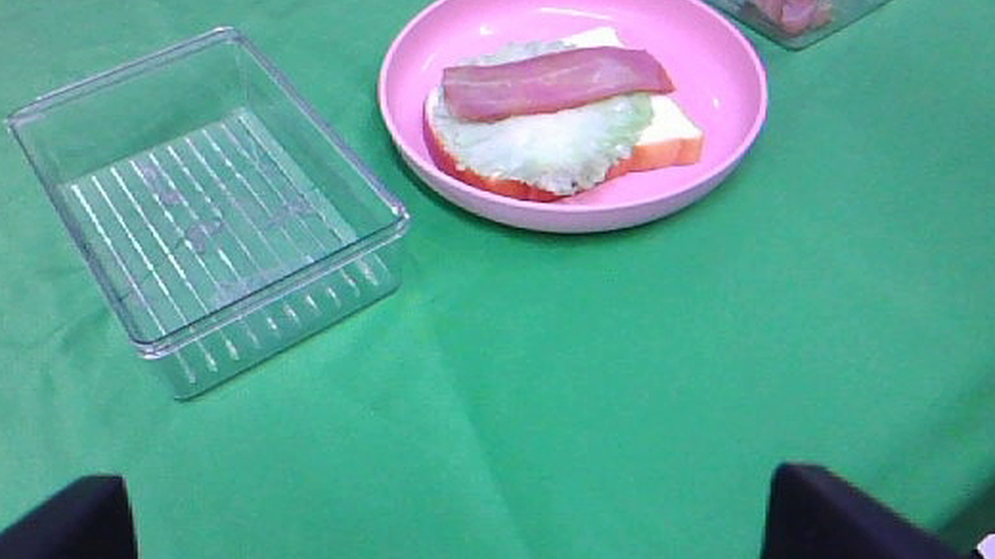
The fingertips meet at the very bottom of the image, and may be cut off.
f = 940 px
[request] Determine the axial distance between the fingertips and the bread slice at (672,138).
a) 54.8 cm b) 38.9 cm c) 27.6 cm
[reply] b)
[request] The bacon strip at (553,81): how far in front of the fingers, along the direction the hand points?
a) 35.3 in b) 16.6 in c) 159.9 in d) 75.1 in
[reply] b)
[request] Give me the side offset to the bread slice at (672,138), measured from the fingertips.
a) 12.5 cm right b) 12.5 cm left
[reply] a)
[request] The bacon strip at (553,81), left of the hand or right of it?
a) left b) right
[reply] b)
